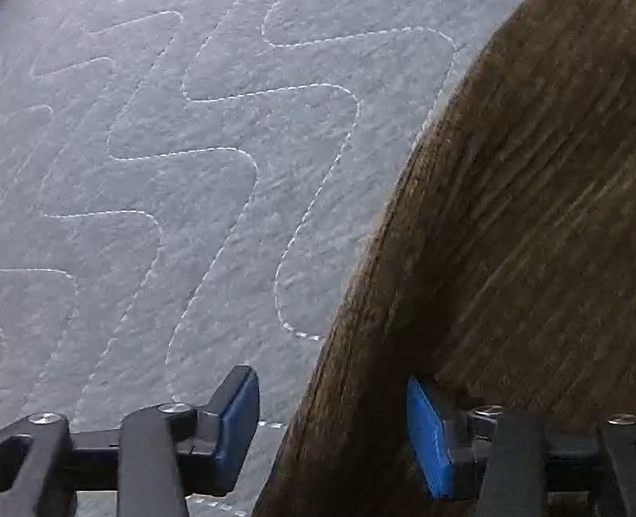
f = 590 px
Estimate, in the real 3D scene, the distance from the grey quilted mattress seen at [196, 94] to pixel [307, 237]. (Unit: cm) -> Roughly 11.7 cm.
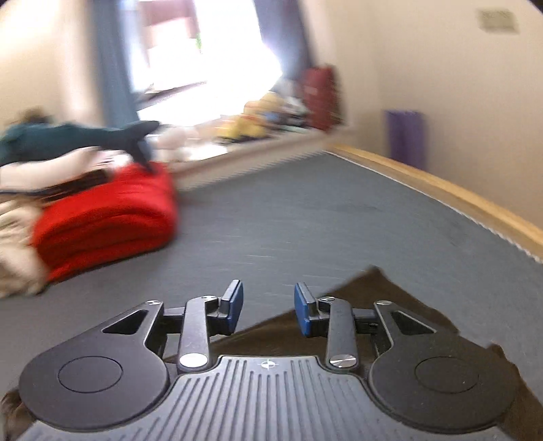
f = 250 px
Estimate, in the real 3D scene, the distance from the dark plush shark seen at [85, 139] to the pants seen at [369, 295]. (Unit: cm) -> Roughly 102.4 cm.
